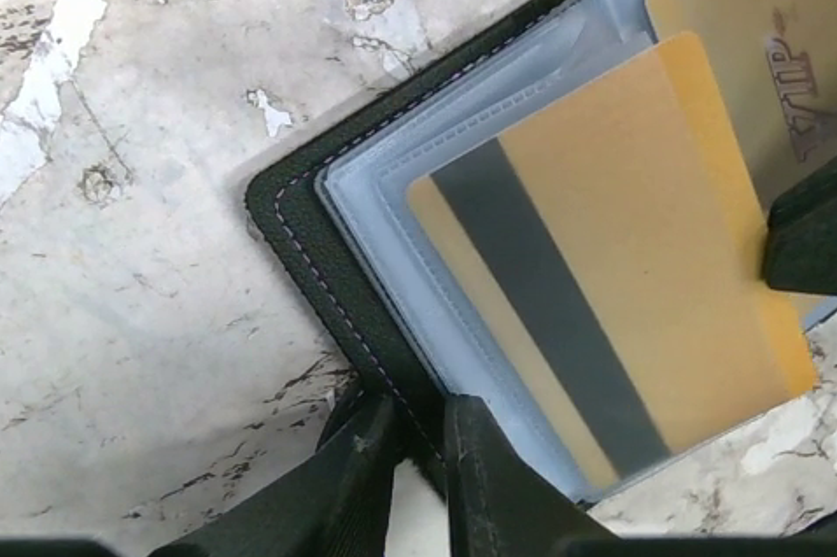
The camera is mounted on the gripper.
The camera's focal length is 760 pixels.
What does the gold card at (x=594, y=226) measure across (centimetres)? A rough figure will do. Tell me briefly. About 5 centimeters.
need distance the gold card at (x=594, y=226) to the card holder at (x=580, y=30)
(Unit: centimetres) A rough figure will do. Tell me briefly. Best guess: 4 centimeters.
